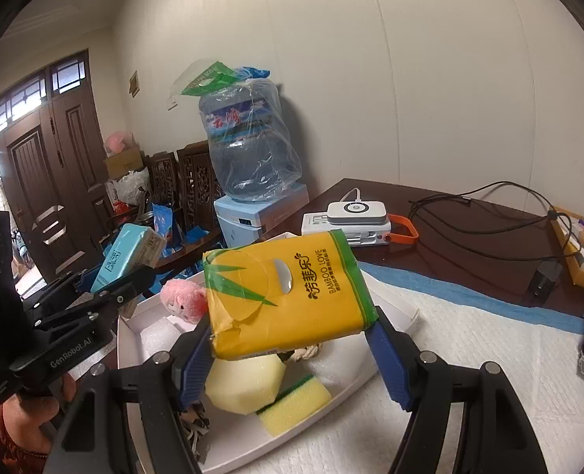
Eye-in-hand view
- true distance point (280,302) to the dark wooden table at (473,268): 13.5 in.
- the yellow tissue pack at (285,294) distance from lens: 4.0 in.
- range delta the dark wooden table at (473,268) minus the pale yellow sponge at (244,384): 5.6 in.
- depth reading for the white tray at (399,313): 9.3 in.
- depth order the yellow-green scouring sponge at (293,405) vs the pink plush toy at (184,298) - farther: The pink plush toy.
- point (303,60) distance from viewpoint: 24.5 in.
